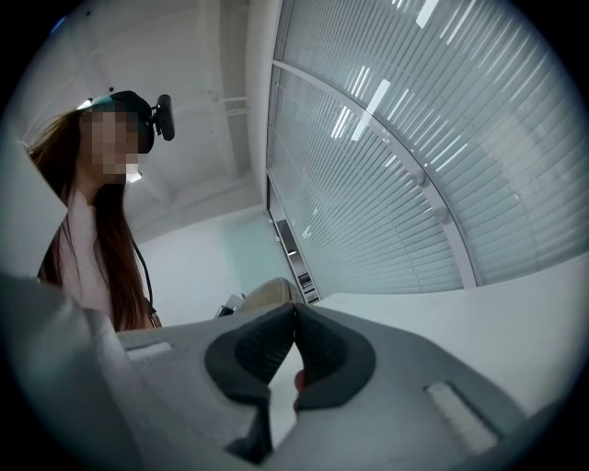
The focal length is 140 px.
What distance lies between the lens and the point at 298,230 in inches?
48.75

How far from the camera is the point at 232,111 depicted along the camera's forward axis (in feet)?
5.131

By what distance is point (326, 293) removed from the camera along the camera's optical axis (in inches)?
40.83

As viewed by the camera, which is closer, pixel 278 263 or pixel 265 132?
pixel 265 132

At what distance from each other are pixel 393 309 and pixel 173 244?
3.046 meters

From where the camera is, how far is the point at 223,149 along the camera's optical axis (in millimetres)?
2144

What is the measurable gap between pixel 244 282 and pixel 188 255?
1.121 meters

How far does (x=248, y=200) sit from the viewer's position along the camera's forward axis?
2723 mm

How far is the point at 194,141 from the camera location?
6.226 feet

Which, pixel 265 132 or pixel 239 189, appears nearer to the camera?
pixel 265 132

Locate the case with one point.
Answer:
(266, 292)

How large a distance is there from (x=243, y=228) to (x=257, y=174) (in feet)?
3.303

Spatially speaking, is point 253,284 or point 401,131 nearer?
point 401,131

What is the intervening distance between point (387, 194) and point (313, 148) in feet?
1.566

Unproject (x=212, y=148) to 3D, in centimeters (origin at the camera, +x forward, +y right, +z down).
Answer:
(220.0, -156.8, -162.6)

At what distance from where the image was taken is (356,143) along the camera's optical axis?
41.0 centimetres

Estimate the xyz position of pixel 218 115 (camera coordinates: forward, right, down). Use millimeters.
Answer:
(1552, -1125, -1762)

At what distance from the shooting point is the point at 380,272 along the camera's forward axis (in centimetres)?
47.9
